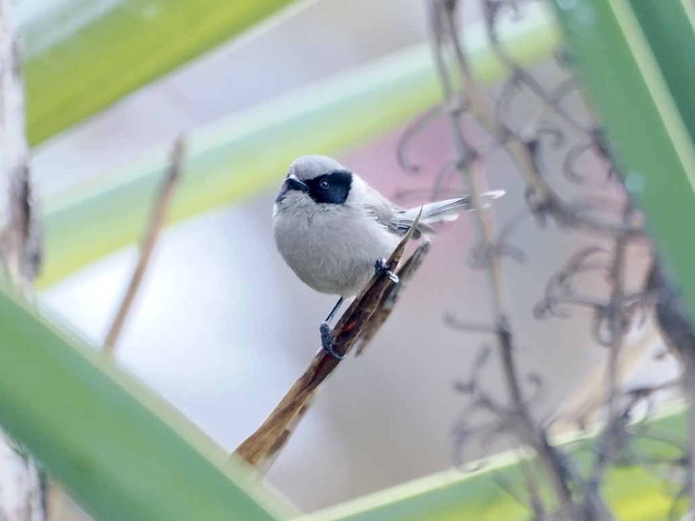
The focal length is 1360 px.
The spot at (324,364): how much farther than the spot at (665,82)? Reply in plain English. The depth gap between the spot at (665,82) and the farther spot at (324,364) is 5.5 cm.
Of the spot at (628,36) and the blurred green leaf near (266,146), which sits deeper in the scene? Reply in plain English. Of the spot at (628,36) and the blurred green leaf near (266,146), the one farther from the camera is the blurred green leaf near (266,146).
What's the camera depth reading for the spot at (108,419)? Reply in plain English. Measured from the camera, the spot at (108,419) is 30.2 cm away.
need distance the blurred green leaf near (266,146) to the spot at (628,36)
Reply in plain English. Going straight from the blurred green leaf near (266,146) to the spot at (628,36) covers 24.4 cm.
